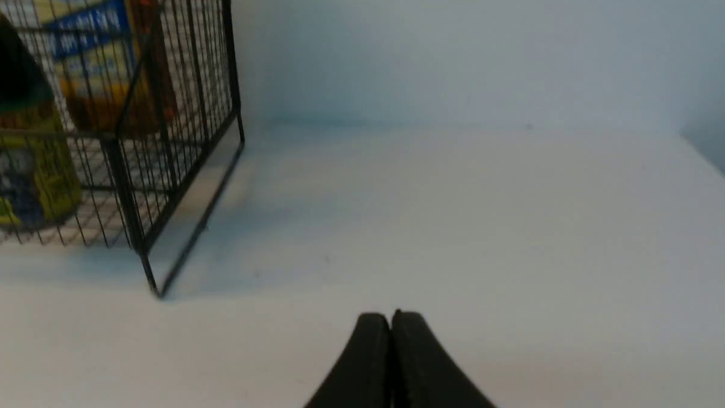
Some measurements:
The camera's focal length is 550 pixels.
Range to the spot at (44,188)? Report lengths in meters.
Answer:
about 0.347 m
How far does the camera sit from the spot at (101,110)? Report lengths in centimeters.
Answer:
about 42.7 cm
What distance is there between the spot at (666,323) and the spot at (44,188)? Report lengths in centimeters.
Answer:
about 39.8 cm
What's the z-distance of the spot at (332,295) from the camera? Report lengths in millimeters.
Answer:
about 362 mm
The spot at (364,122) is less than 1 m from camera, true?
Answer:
yes
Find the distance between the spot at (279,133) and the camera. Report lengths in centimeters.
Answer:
about 57.8 cm
